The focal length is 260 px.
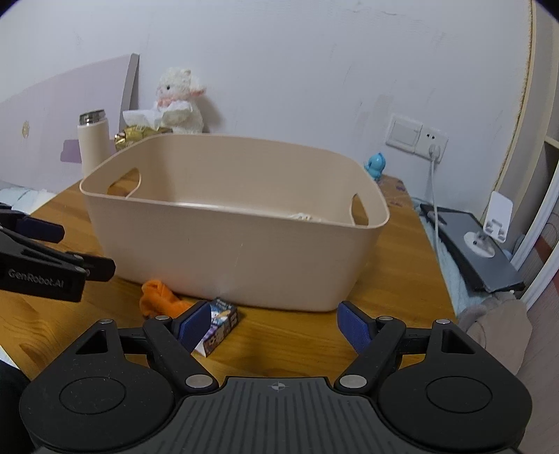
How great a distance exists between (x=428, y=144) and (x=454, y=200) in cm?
20.4

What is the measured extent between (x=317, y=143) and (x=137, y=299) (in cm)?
59.9

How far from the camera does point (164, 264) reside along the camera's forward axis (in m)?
0.22

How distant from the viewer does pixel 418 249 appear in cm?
39.4

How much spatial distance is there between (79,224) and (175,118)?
1.253 feet

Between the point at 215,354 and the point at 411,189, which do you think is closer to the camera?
the point at 215,354

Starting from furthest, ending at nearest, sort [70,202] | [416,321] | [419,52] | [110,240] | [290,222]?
[419,52], [70,202], [416,321], [110,240], [290,222]

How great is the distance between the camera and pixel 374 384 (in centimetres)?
5.7

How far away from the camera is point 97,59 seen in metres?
0.58

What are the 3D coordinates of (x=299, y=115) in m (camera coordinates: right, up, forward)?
(0.054, 0.343, 0.637)

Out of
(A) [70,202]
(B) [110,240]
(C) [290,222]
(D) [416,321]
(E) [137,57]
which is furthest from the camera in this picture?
(E) [137,57]

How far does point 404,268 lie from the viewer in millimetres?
347

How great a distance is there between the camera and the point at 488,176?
580 mm

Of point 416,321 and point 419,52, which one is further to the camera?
point 419,52

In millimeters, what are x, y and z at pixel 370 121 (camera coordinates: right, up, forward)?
(239, 323, 602)

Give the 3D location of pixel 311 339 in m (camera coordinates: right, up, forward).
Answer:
(0.031, -0.093, 0.239)

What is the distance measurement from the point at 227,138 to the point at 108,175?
0.563ft

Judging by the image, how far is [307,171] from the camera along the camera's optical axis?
0.36 metres

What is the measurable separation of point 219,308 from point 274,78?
0.61 metres

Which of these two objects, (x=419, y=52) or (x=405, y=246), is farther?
(x=419, y=52)

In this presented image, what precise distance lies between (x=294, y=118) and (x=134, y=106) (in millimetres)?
547

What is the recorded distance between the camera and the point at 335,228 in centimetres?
18.4

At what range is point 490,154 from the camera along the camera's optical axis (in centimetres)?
54.3
